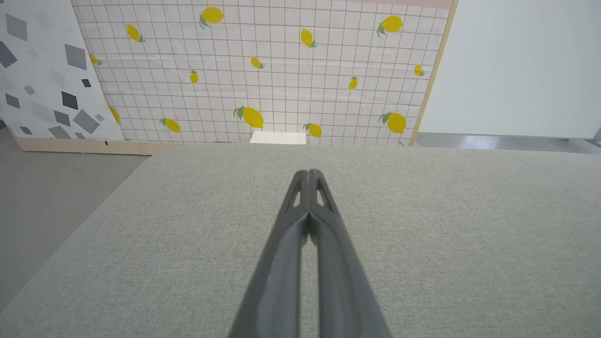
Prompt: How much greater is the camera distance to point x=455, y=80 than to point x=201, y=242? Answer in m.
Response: 0.765 m

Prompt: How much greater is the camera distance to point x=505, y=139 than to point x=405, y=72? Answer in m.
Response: 0.344 m

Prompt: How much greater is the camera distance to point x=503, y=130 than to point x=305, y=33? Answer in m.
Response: 0.385 m

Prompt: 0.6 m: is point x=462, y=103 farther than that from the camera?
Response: yep

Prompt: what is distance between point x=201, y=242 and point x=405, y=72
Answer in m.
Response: 0.879 m

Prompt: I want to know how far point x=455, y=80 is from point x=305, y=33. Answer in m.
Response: 0.734 m

